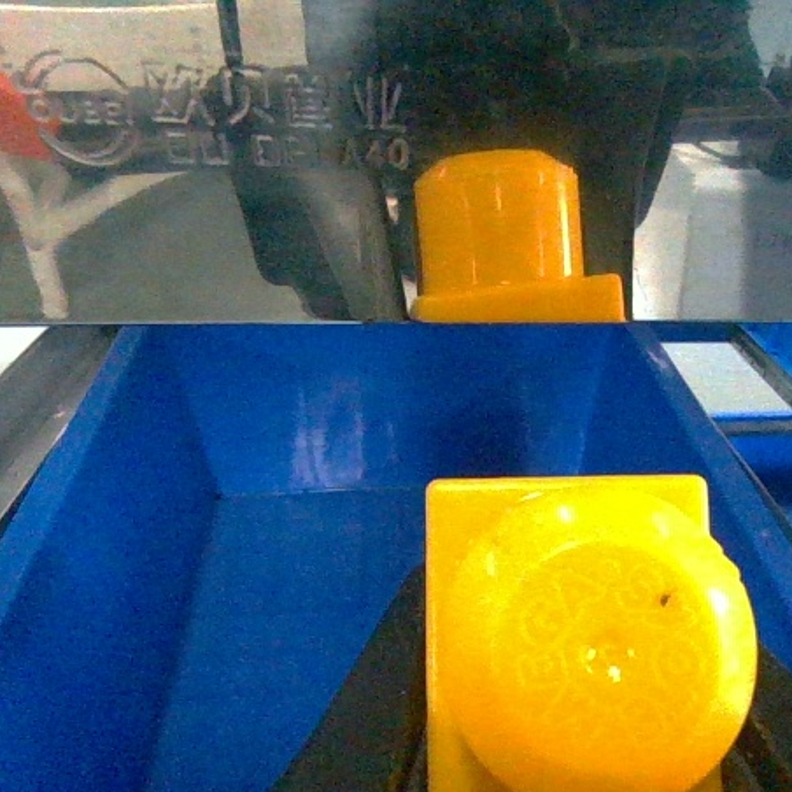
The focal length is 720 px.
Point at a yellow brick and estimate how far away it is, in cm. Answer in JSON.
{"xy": [580, 673], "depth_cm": 6.3}
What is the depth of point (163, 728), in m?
0.434
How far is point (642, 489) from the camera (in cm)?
7.4
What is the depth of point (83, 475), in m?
0.360
